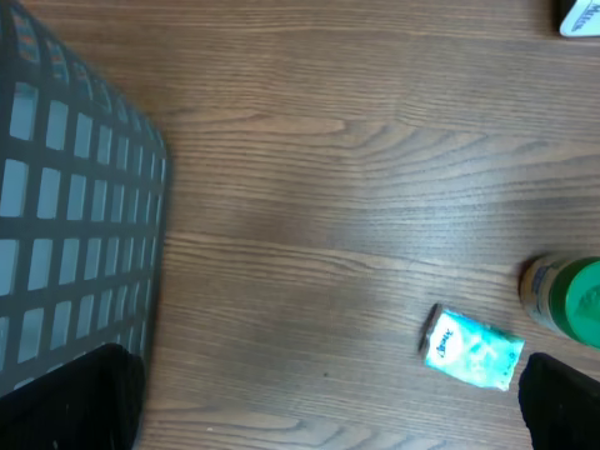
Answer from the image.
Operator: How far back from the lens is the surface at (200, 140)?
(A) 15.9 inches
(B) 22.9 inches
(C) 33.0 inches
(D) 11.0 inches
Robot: (A) 15.9 inches
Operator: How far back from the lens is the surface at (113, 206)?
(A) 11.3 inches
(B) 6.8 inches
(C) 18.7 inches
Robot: (A) 11.3 inches
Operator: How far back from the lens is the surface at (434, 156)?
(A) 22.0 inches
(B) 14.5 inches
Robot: (B) 14.5 inches
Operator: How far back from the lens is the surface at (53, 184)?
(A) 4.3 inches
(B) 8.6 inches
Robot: (B) 8.6 inches
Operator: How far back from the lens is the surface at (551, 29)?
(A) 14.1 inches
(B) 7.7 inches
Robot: (A) 14.1 inches
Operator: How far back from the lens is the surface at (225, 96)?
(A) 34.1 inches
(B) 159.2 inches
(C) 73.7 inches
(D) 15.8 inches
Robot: (D) 15.8 inches
